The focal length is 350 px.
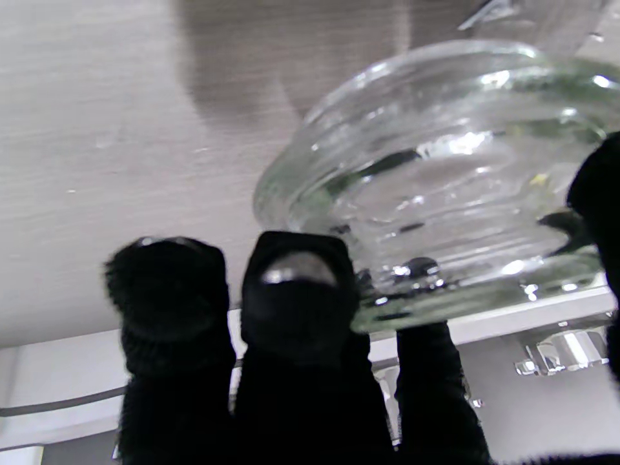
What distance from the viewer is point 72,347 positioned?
0.475 meters

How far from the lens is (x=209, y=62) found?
0.095 m

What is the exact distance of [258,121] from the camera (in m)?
0.121

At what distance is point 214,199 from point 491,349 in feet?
1.362

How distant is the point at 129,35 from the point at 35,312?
1.096 feet

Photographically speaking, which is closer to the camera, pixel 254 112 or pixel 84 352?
pixel 254 112

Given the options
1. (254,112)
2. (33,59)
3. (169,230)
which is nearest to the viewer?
(33,59)

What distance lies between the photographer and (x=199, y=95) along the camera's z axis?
0.105 meters

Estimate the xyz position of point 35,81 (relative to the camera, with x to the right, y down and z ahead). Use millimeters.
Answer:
(-70, -39, 93)

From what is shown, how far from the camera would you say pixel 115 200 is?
0.513 ft

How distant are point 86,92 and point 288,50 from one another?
0.056m

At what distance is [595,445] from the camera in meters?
0.373

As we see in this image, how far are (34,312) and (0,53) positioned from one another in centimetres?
31.5

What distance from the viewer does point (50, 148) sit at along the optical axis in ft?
0.388

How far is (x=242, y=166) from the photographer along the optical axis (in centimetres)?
14.5

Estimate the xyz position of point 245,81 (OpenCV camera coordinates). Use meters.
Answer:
(-0.018, -0.044, 0.103)

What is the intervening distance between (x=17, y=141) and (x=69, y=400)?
1.512 ft

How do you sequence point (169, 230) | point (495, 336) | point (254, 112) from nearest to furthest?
point (254, 112) < point (169, 230) < point (495, 336)

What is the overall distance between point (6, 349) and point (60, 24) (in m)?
0.551

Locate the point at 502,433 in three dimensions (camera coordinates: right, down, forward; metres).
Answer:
(0.219, 0.228, 0.389)

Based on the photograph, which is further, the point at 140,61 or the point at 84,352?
the point at 84,352

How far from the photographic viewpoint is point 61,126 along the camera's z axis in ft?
0.360

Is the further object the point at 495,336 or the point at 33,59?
the point at 495,336
